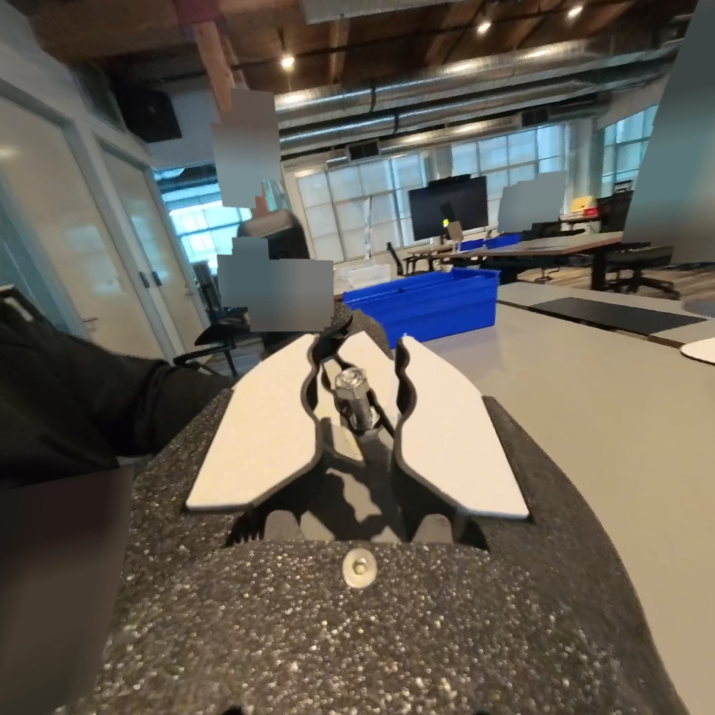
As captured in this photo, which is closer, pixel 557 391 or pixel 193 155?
pixel 557 391

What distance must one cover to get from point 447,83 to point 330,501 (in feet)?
18.472

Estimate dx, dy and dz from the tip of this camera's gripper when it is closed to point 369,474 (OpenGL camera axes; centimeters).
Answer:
(1.1, -11.6, -12.7)

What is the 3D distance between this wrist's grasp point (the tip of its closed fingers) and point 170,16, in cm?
371.8

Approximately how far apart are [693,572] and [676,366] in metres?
0.272

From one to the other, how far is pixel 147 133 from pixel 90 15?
4.457 feet

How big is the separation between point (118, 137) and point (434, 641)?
4559 millimetres

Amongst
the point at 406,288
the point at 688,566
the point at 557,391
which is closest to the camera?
the point at 688,566

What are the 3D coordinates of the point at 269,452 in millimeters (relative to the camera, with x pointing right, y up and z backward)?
(-21, -23, -72)

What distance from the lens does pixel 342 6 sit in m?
2.146

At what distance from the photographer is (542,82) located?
4640 mm

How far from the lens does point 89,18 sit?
227.9cm

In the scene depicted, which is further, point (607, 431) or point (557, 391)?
point (557, 391)

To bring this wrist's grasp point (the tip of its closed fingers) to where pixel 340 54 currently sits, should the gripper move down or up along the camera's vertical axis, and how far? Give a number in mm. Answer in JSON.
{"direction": "up", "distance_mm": 3601}

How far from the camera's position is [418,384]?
0.310 feet

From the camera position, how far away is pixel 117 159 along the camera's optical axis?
3150 millimetres

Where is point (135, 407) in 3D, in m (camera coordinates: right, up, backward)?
(-0.272, -0.062, -0.367)

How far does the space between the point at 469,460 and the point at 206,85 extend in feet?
16.980

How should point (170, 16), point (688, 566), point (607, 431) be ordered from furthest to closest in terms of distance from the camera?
point (170, 16), point (607, 431), point (688, 566)

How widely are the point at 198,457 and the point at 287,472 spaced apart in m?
0.022

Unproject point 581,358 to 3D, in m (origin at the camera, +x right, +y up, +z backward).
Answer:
(0.291, -0.002, -0.390)

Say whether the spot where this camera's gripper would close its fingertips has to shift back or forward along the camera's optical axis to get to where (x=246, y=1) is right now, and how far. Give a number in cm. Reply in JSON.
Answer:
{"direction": "forward", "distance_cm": 222.3}

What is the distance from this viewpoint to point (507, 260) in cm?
290.6

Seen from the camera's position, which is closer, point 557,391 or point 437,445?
point 437,445

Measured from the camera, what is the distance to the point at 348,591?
4.6cm

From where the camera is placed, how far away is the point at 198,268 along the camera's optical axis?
2006 millimetres

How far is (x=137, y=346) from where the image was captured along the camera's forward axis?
2.701 metres
